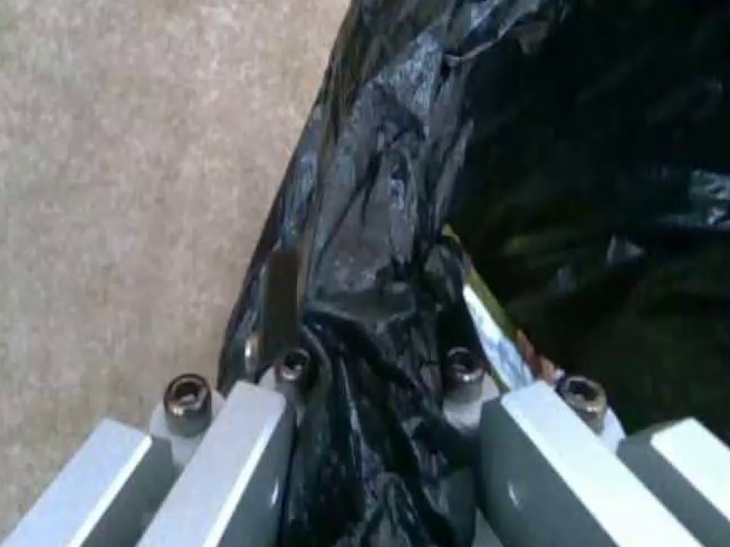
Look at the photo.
Say the depth of the spot at (x=263, y=159).
A. 18 inches B. 28 inches C. 11 inches D. 7 inches
A
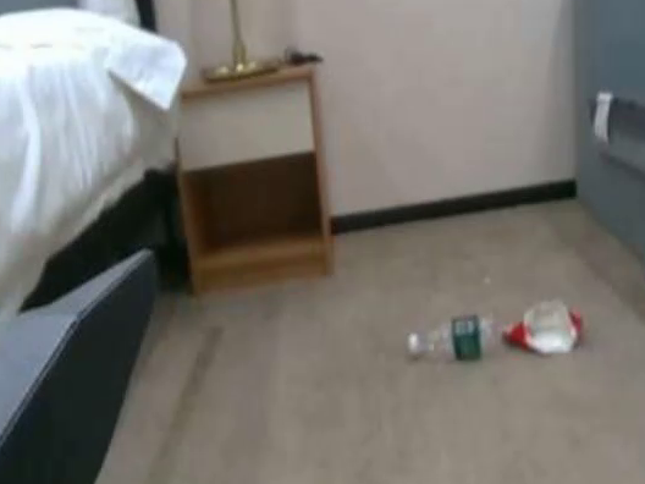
Say the depth of the spot at (x=274, y=213).
A. 78 inches B. 152 inches
A
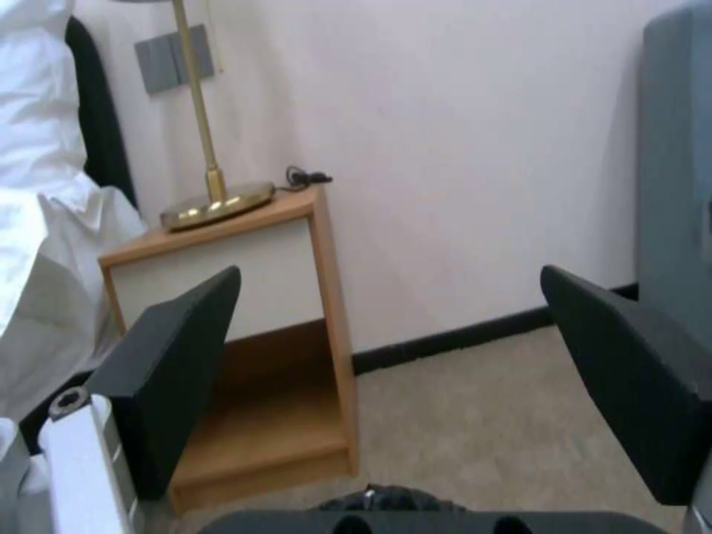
Say the depth of the spot at (x=142, y=274).
A. 25 inches B. 48 inches C. 90 inches
A
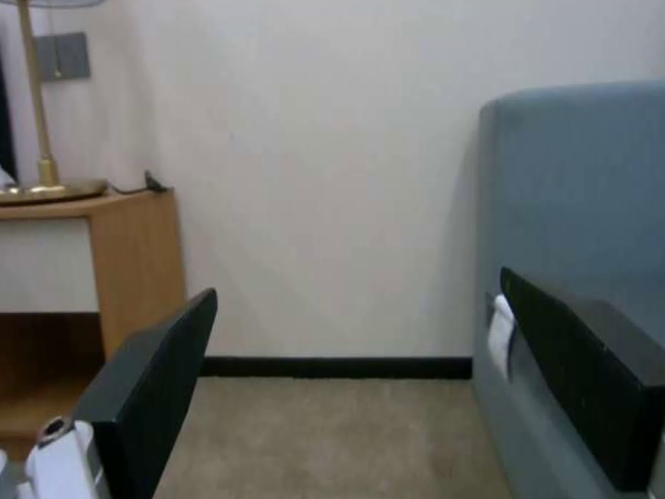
Say the depth of the spot at (x=398, y=216).
A. 90 inches B. 59 inches C. 38 inches D. 139 inches
C
